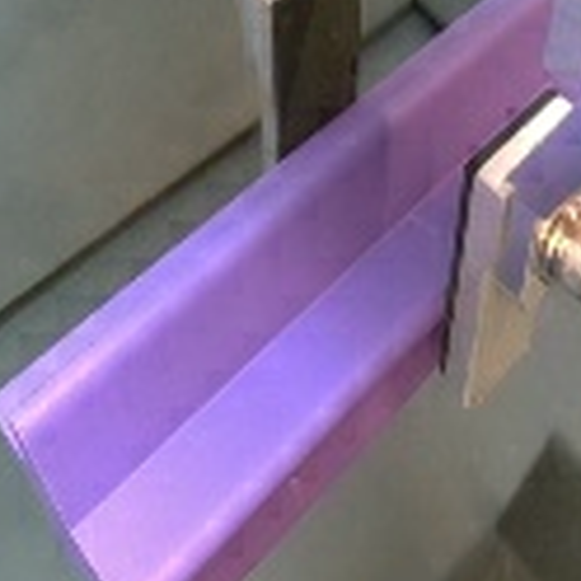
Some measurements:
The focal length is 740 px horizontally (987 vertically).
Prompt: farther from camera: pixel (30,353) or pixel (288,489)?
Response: Pixel (30,353)

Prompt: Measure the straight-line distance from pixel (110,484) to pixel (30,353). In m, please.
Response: 0.254 meters

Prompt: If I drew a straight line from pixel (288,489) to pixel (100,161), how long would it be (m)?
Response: 0.276 meters

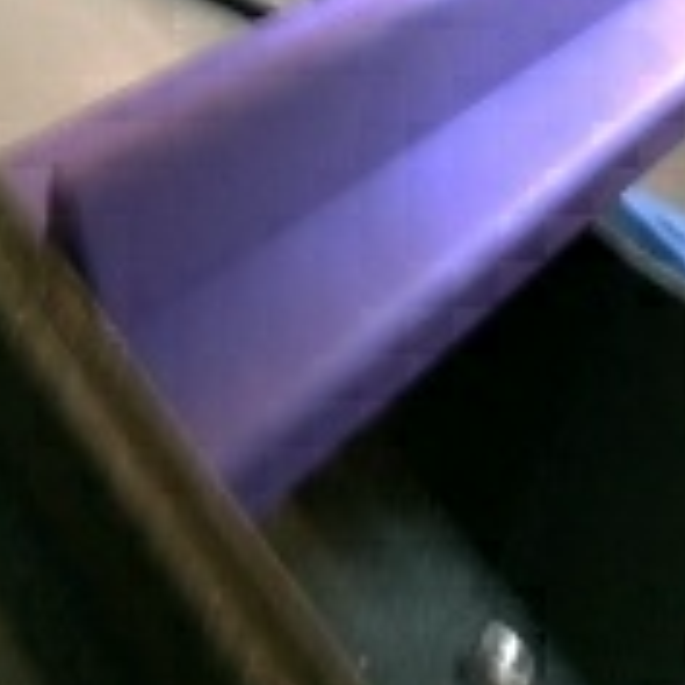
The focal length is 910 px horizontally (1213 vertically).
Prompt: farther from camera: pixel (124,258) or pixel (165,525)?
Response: Pixel (124,258)

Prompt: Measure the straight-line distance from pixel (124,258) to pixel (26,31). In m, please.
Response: 0.156 meters

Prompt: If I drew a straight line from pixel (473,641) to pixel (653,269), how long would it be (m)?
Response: 0.055 meters

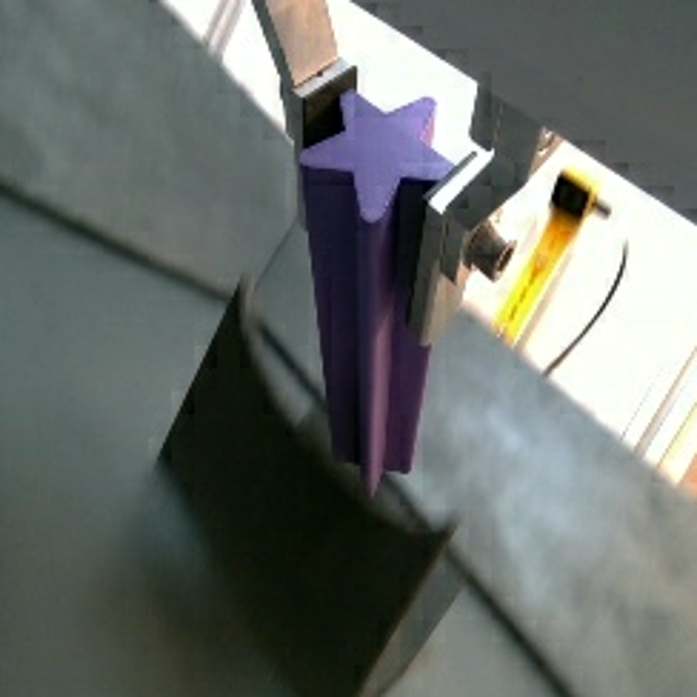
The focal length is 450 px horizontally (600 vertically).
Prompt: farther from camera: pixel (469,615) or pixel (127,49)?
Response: Pixel (127,49)

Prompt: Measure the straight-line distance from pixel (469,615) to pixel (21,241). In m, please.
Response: 0.346 meters

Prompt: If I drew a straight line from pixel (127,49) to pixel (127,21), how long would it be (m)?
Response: 0.021 meters

